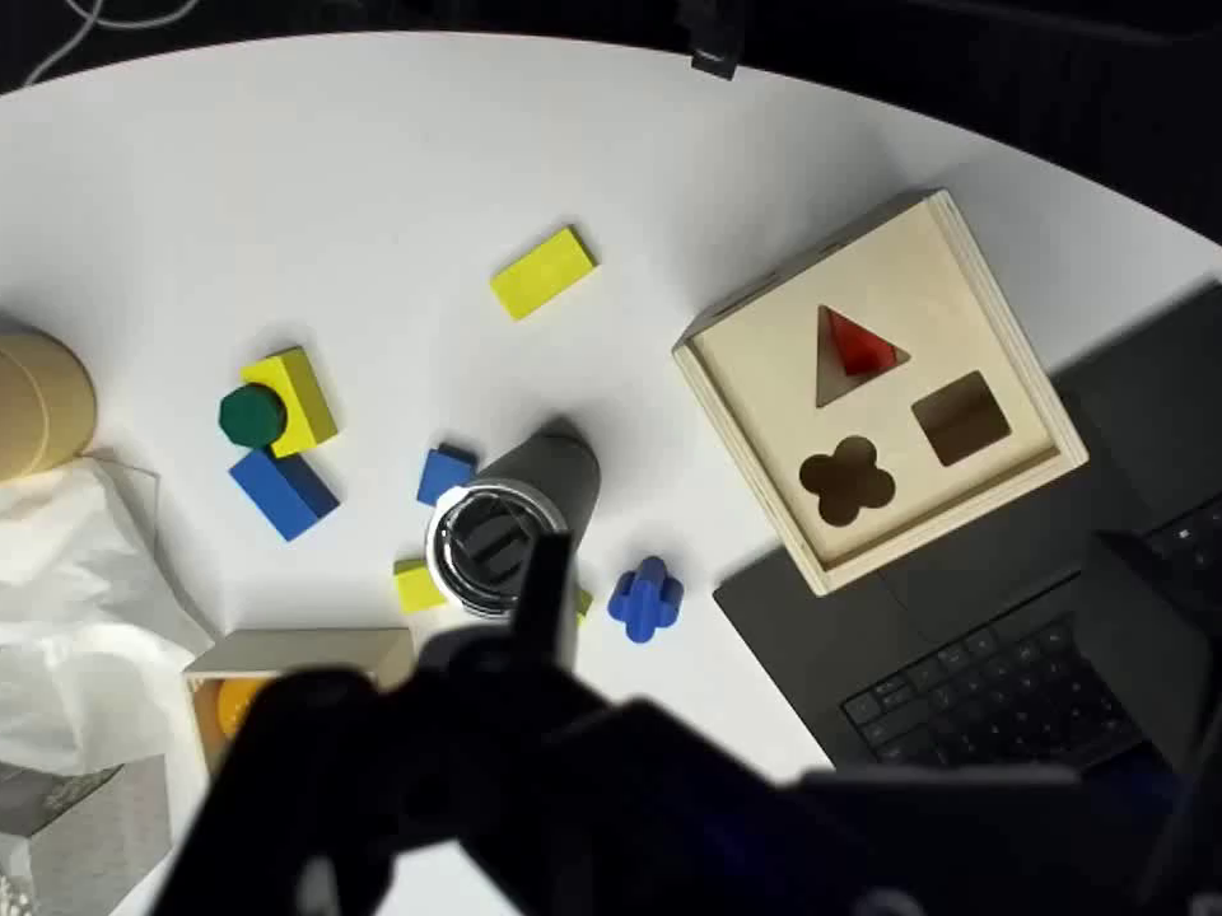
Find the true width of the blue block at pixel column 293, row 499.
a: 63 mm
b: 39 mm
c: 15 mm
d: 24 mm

b

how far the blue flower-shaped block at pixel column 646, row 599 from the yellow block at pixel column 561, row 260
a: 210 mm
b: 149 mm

a

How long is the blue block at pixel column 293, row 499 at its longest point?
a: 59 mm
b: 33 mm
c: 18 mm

a

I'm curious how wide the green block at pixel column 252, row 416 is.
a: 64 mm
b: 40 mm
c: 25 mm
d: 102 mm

b

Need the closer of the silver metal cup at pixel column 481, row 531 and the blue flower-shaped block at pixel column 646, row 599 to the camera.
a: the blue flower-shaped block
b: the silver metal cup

b

